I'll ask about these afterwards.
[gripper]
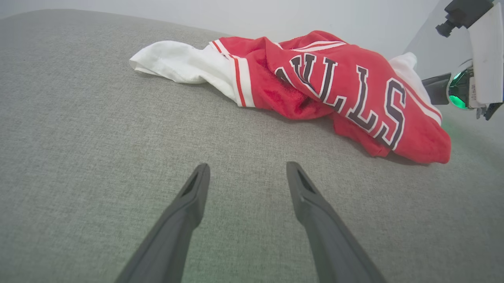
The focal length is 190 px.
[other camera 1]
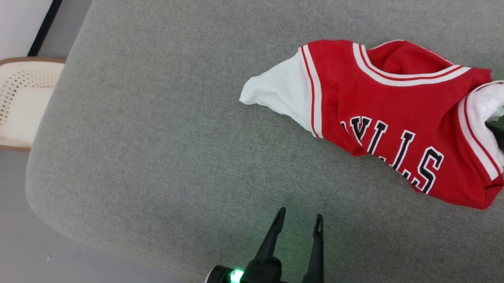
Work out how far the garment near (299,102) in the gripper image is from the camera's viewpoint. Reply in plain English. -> 19.3 cm from the camera.
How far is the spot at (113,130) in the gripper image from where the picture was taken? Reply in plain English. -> Its depth is about 16.8 cm.
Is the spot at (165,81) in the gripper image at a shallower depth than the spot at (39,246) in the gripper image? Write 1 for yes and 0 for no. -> 0
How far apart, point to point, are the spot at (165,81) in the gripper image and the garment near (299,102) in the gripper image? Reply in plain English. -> The distance is about 14.8 cm.
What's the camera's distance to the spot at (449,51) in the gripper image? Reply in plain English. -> Its depth is about 50.9 cm.
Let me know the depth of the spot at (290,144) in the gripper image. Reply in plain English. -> 19.0 cm or so.
